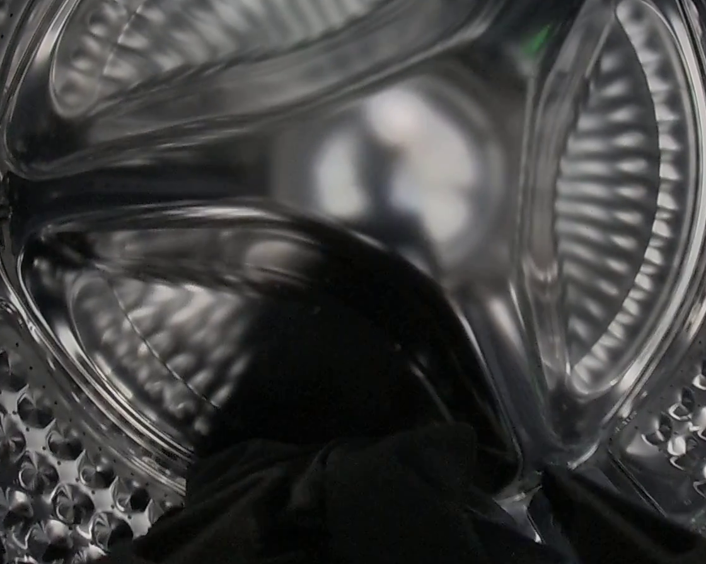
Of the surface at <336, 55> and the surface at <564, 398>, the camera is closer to the surface at <336, 55>.
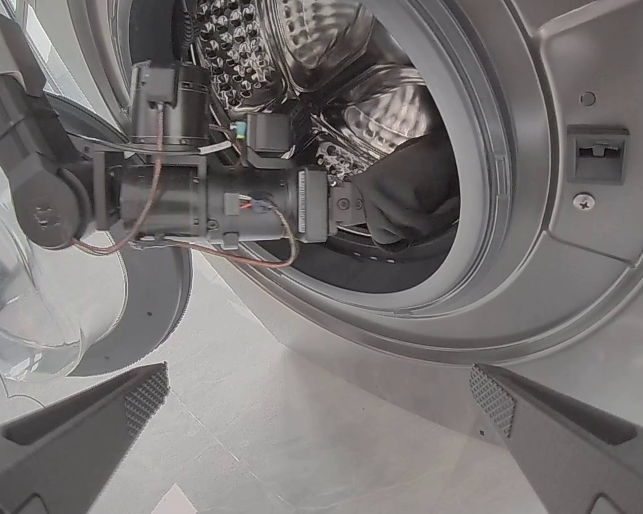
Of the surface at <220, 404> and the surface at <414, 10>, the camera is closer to the surface at <414, 10>.
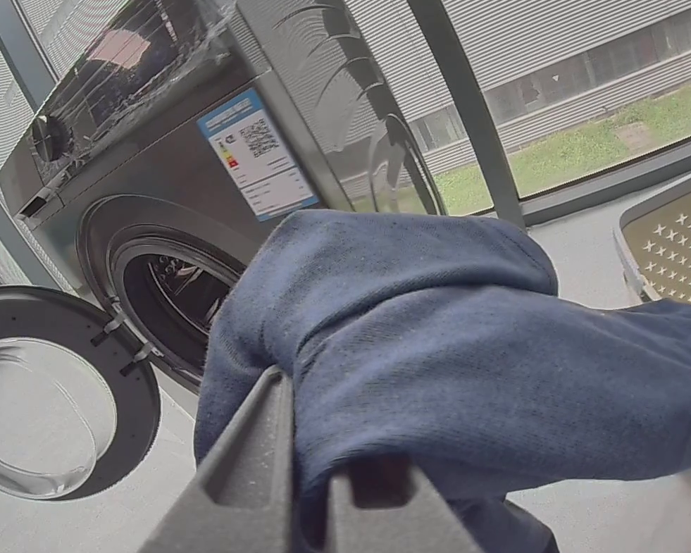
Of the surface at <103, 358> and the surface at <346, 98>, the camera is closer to the surface at <346, 98>.
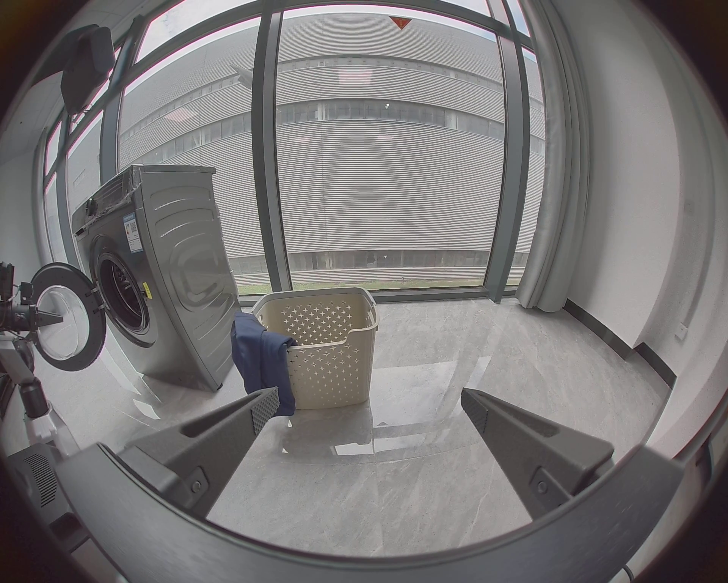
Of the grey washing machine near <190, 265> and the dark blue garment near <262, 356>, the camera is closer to the dark blue garment.
